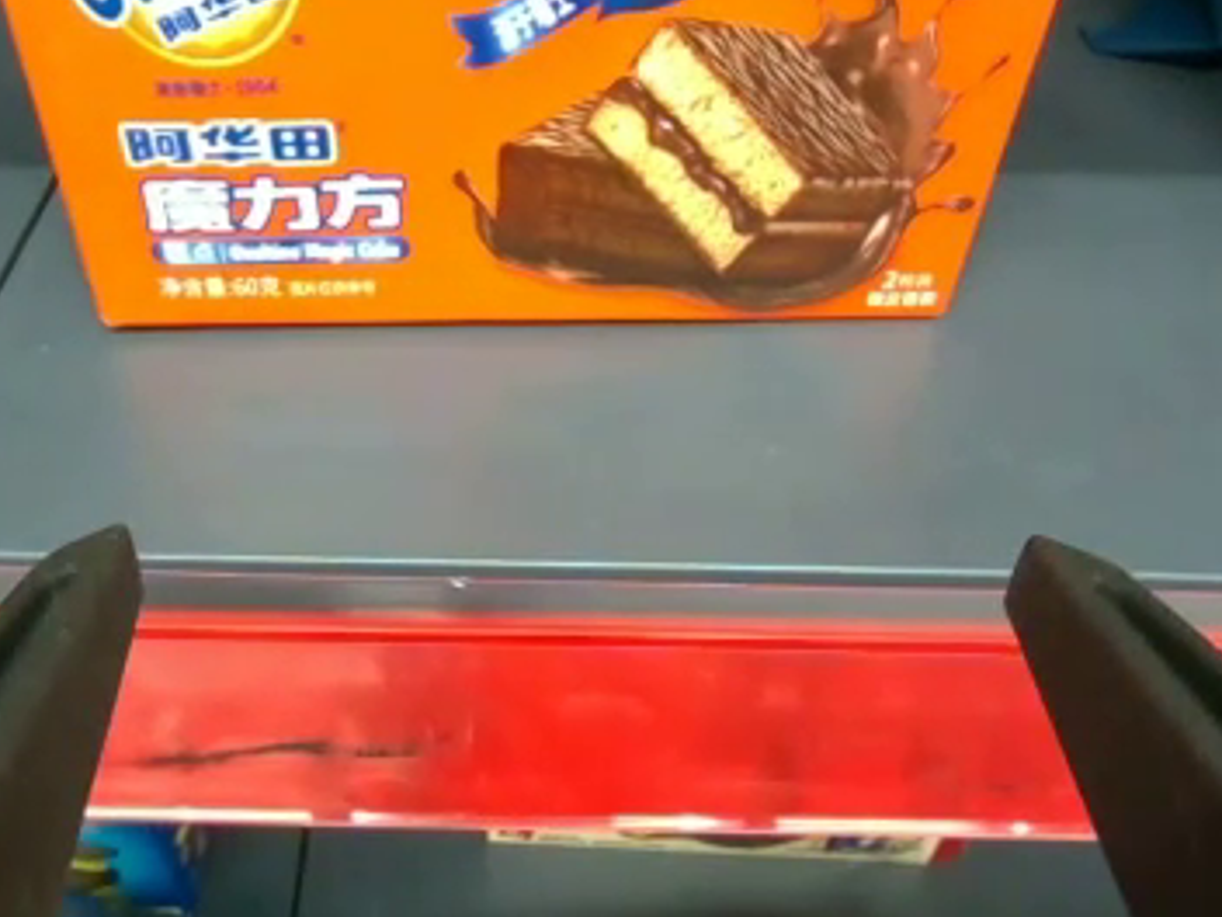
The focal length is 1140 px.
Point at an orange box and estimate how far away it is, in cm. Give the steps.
Position in the image: (508, 140)
Edge pixels: (50, 154), (1001, 154)
Size in pixels = 1001 - 50 = 951 px
True size ≈ 17.4 cm
Depth = focal length × true size / size in pixels = 1140 × 17.4 / 951 = 20.9 cm
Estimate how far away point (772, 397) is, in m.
0.220
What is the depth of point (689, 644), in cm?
18.9
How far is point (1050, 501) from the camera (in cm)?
20.4
